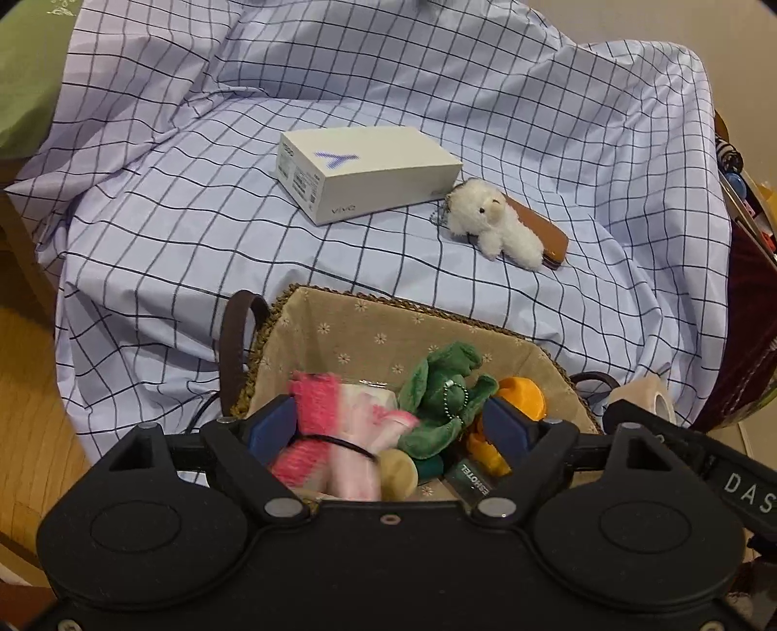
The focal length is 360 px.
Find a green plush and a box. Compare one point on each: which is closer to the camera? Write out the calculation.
Green plush: pixel (422, 395), depth ~ 24.5 cm
Box: pixel (338, 174), depth ~ 28.1 cm
Comparison: 24.5 < 28.1
Closer to the camera: green plush
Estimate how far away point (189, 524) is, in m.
0.05
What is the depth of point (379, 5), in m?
0.38
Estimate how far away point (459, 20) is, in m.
0.41
